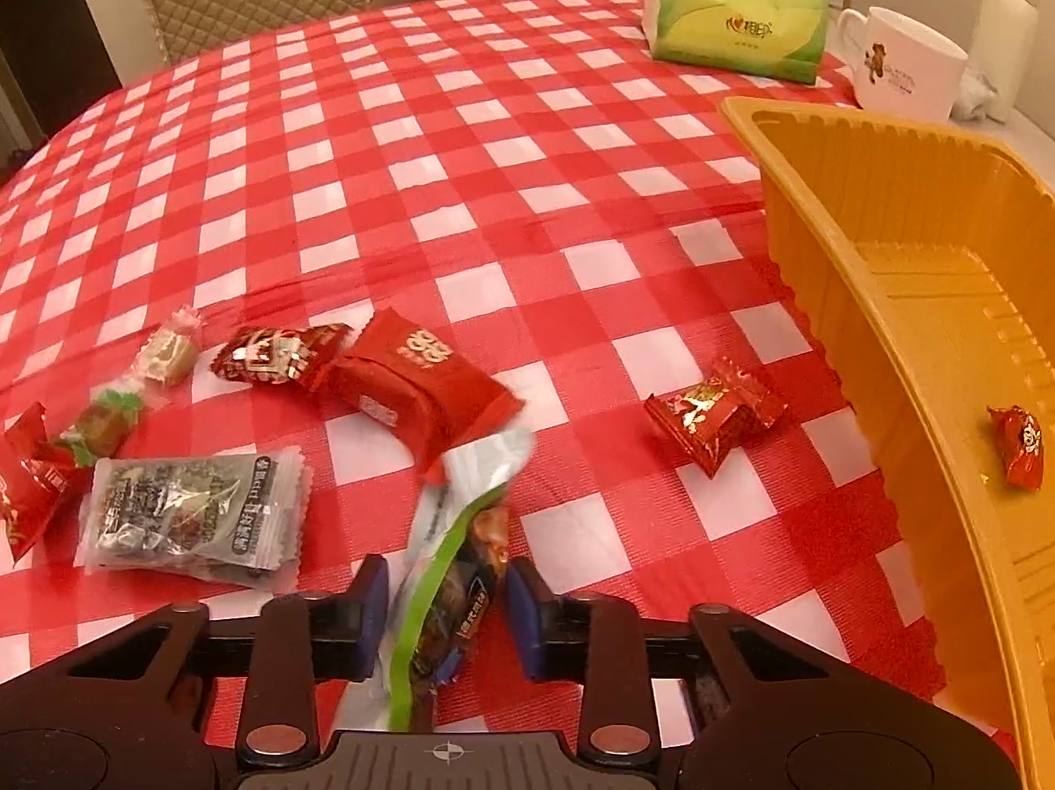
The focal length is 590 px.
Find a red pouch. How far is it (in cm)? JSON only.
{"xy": [398, 374], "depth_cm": 18.7}
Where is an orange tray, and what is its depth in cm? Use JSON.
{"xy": [925, 254], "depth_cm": 22.5}
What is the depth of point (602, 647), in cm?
7.8
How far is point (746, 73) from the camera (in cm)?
34.5
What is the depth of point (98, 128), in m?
0.44
